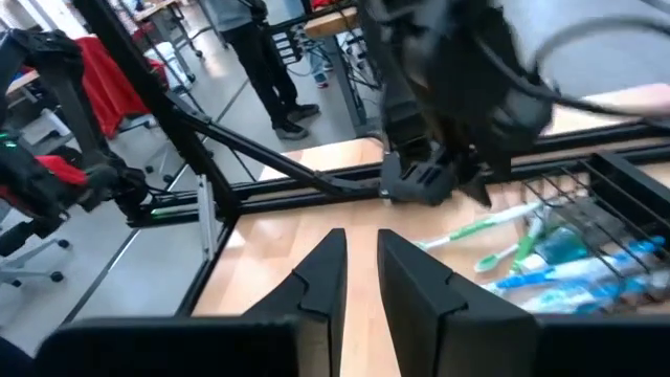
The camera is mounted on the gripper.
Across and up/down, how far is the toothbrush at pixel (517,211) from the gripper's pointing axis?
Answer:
right 21.5 centimetres, down 12.0 centimetres
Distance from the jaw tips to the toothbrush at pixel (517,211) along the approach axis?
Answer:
~28.3 centimetres
